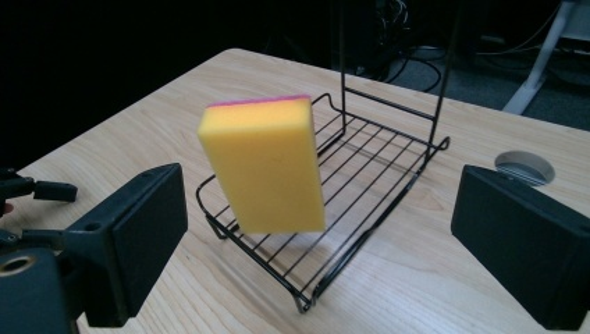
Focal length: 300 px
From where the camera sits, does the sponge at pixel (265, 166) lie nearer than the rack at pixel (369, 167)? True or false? true
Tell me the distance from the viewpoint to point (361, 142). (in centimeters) 36.3 cm or so.
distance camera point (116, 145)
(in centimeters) It's 44.5 cm away.
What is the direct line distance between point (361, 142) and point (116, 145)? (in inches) Roughly 13.9 in.
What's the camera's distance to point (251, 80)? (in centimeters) It's about 51.8 cm away.
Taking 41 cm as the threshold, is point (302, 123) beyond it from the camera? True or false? false
